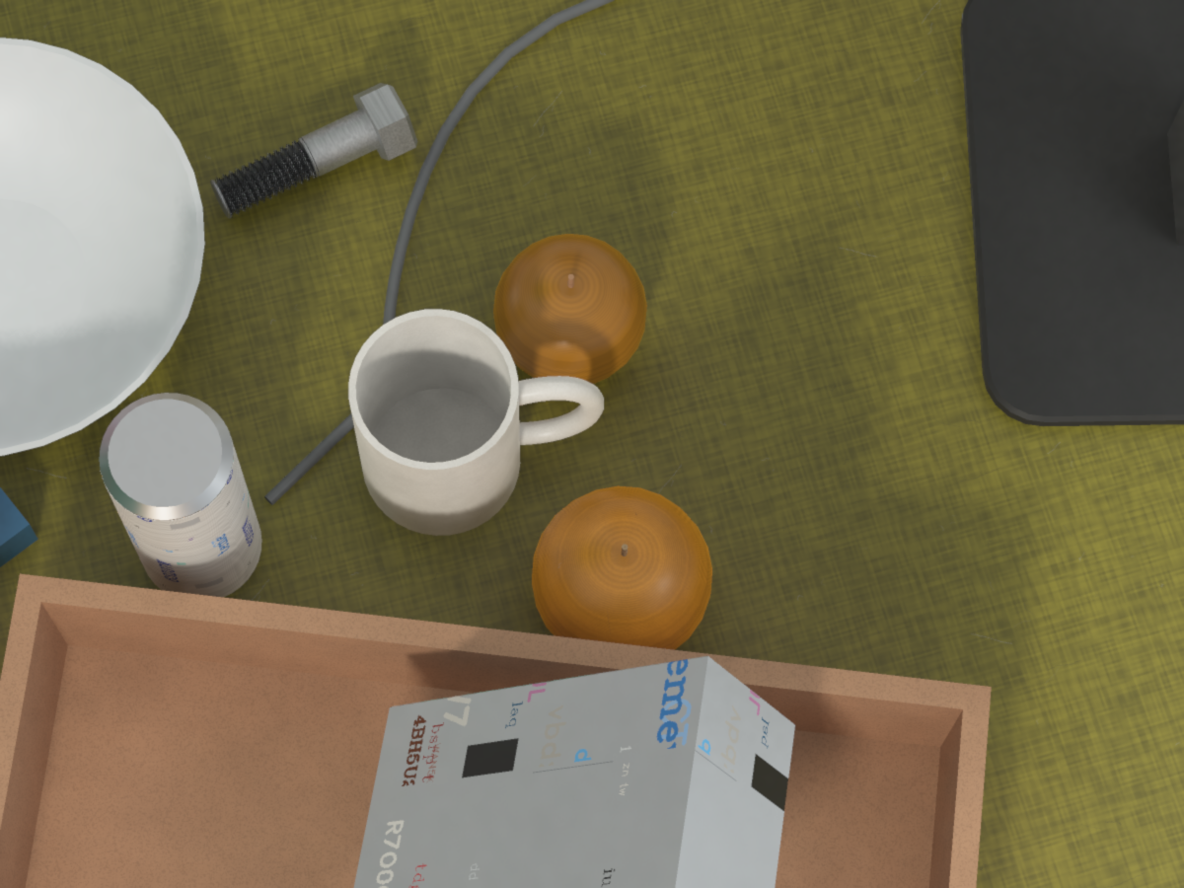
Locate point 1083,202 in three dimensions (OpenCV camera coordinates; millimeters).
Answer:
(223, -109, 1347)

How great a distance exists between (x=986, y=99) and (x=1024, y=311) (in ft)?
0.343

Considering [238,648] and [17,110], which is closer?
[238,648]

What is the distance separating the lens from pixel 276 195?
4.388ft

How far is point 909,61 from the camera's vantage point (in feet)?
4.521

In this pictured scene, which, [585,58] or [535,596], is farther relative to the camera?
[585,58]

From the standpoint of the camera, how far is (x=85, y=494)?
1307 mm

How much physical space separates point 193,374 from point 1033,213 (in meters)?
0.385

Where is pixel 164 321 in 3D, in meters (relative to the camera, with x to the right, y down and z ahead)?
(-0.187, -0.054, 1.301)

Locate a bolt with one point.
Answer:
[323,150]

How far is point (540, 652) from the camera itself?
47.67 inches

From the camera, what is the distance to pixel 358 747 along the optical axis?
4.169 feet

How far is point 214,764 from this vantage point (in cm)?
126.8

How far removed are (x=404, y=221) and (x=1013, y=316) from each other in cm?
27.8

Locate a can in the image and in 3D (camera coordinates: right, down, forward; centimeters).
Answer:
[182,494], at (-16.1, 2.0, 116.8)

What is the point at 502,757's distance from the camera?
1150 mm

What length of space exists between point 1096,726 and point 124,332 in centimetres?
46.0

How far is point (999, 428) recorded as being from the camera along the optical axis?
1.323 metres
